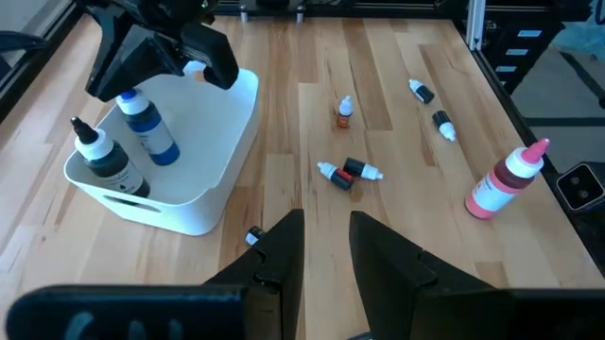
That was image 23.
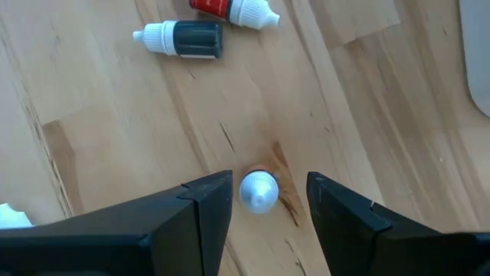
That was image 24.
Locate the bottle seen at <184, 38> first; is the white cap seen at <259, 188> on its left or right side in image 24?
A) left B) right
B
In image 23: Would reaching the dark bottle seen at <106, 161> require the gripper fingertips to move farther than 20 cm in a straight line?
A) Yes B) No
A
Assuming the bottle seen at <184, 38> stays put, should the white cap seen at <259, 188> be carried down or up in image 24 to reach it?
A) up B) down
A
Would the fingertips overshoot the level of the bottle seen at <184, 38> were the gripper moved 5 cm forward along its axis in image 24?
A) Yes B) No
A
